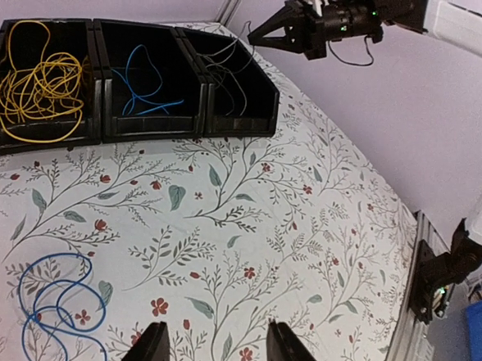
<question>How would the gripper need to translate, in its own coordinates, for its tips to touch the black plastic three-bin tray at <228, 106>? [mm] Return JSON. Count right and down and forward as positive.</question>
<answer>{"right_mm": 15, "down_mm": -30, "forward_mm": 358}</answer>
